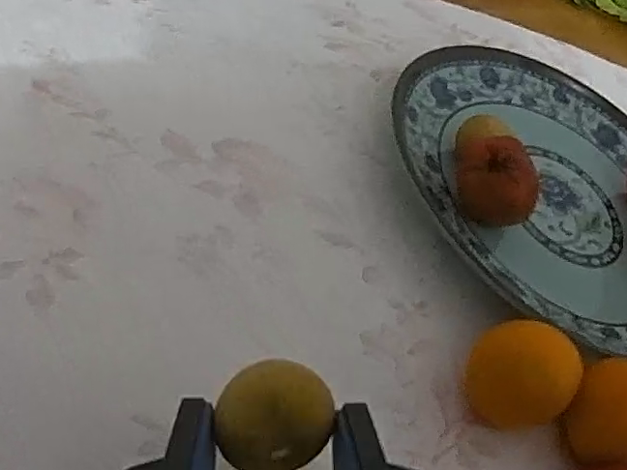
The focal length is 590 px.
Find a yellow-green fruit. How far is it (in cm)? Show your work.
Pixel: (273, 419)
Edge pixels: (214, 417), (334, 417)
Span in the image = 334 - 214 = 120 px
Actual span ~ 2.3 cm
Depth = focal length * actual span / span in the image = 590 * 2.3 / 120 = 11.3 cm
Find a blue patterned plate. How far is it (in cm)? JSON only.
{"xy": [569, 266], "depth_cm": 21.0}
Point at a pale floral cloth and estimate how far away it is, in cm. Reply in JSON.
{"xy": [96, 175], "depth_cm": 19.0}
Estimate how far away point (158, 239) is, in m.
0.181
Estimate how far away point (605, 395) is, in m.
0.153
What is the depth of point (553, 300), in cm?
19.6
